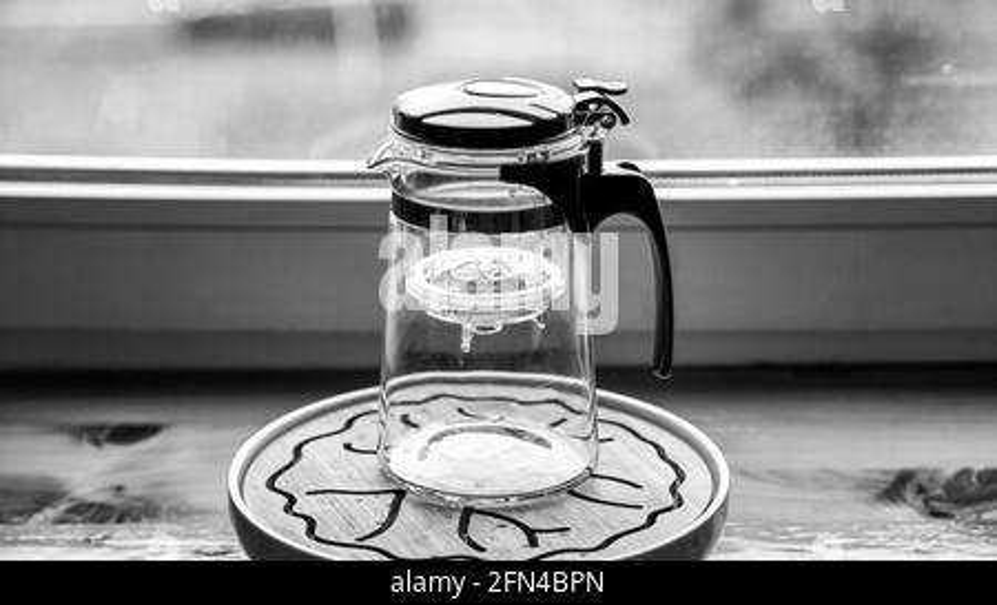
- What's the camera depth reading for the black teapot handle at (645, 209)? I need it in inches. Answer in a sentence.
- As far as I can tell, the black teapot handle at (645, 209) is 36.0in from the camera.
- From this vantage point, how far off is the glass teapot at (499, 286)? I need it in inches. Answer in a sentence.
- The distance between the lens and the glass teapot at (499, 286) is 37.1in.
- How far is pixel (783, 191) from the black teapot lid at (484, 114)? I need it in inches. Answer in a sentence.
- The actual distance between pixel (783, 191) and the black teapot lid at (484, 114) is close to 10.1in.
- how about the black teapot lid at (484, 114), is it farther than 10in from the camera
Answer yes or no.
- Yes.
